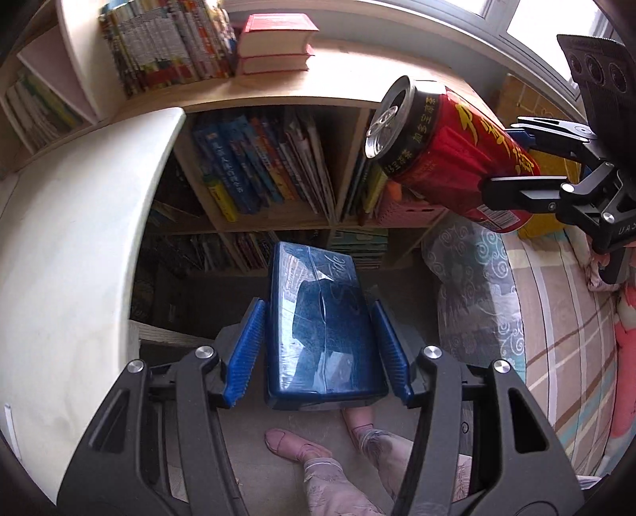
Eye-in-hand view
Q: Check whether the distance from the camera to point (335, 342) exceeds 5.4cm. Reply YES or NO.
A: YES
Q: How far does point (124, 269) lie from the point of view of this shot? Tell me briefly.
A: The camera is 15cm from point (124, 269).
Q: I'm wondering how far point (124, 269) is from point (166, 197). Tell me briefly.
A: ~43cm
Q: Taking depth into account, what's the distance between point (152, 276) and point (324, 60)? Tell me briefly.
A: 68cm
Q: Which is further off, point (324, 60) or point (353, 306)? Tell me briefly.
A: Point (324, 60) is further.
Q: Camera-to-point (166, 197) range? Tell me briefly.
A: Roughly 49cm from the viewpoint.
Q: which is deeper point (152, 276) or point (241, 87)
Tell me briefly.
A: point (152, 276)
